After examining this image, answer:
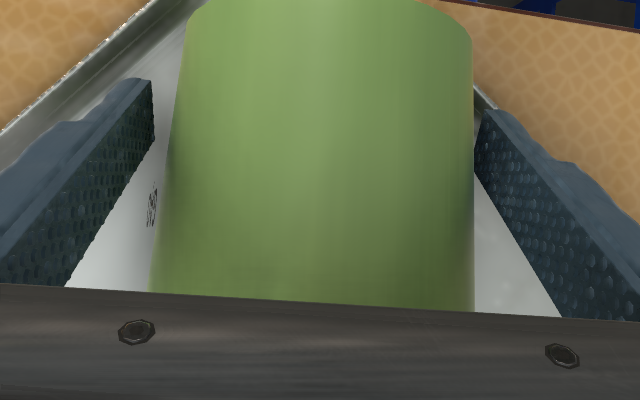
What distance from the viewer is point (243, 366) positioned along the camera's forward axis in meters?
0.068

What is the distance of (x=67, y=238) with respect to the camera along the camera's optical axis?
0.129m

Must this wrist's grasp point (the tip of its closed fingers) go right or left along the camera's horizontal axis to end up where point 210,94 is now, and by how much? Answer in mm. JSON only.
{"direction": "left", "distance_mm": 30}

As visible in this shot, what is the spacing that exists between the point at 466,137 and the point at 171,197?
89 mm

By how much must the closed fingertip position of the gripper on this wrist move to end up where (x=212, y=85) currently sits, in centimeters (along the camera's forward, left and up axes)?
(-5.5, 2.9, 0.3)

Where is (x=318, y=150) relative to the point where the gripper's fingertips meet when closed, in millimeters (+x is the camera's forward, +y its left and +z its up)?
(-69, 0, -16)

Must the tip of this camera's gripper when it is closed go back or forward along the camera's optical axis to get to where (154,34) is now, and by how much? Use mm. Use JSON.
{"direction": "forward", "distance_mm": 31}

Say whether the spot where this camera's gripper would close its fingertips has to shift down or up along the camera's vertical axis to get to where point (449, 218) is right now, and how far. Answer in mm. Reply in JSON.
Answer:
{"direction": "down", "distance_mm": 34}

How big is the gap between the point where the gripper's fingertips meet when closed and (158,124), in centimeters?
7.8

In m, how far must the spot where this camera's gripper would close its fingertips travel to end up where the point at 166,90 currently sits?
0.078

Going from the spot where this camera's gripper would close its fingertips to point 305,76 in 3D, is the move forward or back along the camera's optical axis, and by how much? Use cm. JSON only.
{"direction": "back", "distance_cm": 6.6}

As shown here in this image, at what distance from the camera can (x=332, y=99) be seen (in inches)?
5.49

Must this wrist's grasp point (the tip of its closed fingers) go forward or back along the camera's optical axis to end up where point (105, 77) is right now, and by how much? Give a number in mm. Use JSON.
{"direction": "forward", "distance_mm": 29}

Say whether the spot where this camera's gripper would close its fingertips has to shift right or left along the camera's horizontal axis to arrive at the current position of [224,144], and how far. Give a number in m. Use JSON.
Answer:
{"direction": "left", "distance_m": 0.025}

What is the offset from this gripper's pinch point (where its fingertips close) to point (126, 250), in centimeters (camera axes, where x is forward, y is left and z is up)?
(2.8, 8.3, -5.1)

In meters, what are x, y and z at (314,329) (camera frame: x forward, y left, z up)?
(0.075, 0.001, -0.018)

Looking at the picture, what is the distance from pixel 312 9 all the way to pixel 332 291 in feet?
0.243

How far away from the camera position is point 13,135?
21.8cm

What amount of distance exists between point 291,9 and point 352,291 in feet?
0.249

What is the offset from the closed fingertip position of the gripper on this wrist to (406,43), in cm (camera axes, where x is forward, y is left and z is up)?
(-6.0, -2.4, 1.4)
